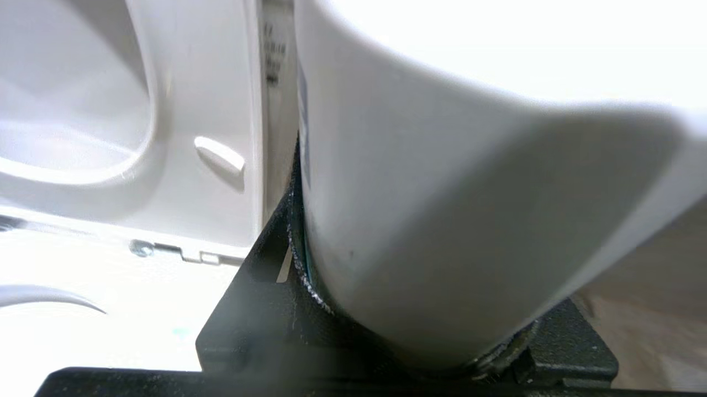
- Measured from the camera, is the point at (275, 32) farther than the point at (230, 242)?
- no
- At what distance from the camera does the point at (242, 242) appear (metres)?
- Relative to the camera, the point at (242, 242) sits at a depth of 0.385 m.
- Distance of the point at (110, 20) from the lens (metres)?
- From the lens, the point at (110, 20) is about 0.246 m away.
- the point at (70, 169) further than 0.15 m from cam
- yes
